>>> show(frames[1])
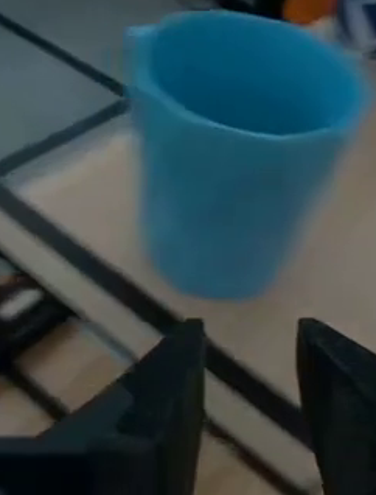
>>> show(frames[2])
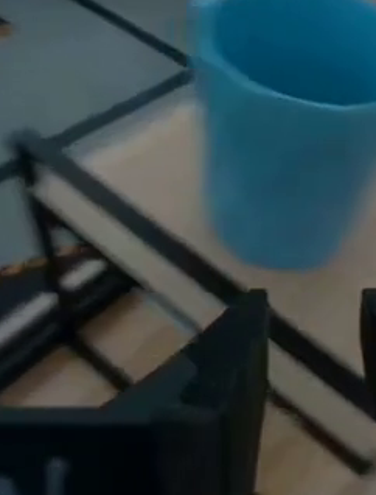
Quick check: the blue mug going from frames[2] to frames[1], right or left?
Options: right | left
left
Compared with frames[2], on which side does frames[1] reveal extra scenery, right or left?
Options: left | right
right
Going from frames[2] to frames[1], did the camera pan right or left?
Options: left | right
right
